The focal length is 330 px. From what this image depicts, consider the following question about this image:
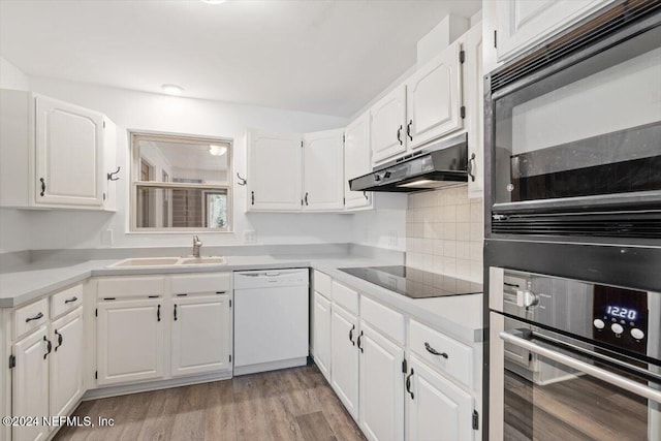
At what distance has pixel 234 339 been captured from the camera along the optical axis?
256cm

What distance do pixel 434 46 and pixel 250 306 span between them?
2.22 meters

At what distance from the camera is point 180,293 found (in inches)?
95.4

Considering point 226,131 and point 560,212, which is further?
point 226,131

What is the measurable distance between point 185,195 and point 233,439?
2127 millimetres

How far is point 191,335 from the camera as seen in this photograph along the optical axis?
8.03 feet

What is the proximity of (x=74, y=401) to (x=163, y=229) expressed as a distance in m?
1.42

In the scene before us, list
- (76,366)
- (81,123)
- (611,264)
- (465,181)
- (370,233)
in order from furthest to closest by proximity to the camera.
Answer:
1. (370,233)
2. (81,123)
3. (76,366)
4. (465,181)
5. (611,264)

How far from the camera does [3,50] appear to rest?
2.23m

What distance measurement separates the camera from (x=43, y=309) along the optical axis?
173 cm

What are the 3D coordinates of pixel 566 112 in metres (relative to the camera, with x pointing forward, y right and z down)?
(0.79, 0.58, -0.26)

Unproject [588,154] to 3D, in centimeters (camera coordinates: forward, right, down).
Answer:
(74, 59, -15)

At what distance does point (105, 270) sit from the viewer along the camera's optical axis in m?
2.28

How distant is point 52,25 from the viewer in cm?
194

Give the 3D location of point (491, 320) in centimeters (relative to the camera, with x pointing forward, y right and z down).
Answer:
(100, 49, 31)

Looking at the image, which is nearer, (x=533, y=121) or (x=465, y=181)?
(x=533, y=121)

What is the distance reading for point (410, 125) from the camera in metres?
1.87

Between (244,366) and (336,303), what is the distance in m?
1.03

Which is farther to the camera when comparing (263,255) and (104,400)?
(263,255)

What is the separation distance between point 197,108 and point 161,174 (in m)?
0.71

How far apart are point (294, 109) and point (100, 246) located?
2.19 m

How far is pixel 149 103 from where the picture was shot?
2.94 metres

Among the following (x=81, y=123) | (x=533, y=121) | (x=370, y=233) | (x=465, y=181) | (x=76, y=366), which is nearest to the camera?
(x=533, y=121)
